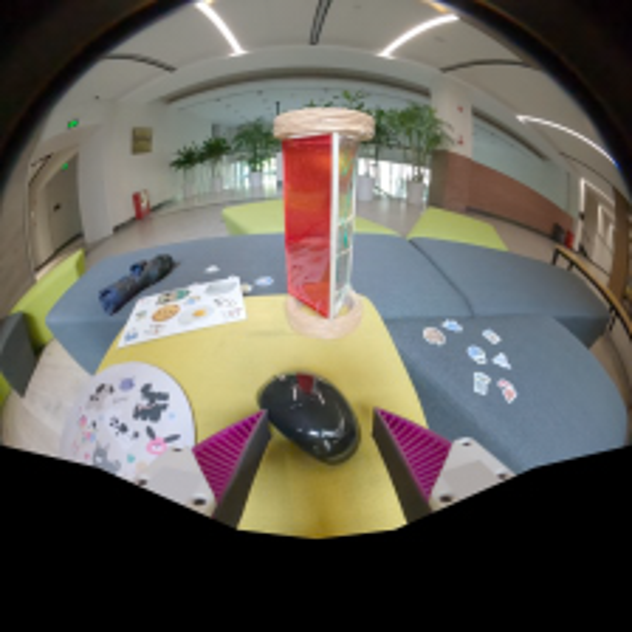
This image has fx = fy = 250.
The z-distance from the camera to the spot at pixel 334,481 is 16.3 cm.
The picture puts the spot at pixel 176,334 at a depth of 30.4 cm.
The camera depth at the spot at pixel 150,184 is 398.6 cm.
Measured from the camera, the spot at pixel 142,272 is 49.2 cm away.
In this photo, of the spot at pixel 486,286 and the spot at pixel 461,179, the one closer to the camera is the spot at pixel 486,286.
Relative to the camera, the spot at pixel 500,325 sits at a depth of 39.6 cm.
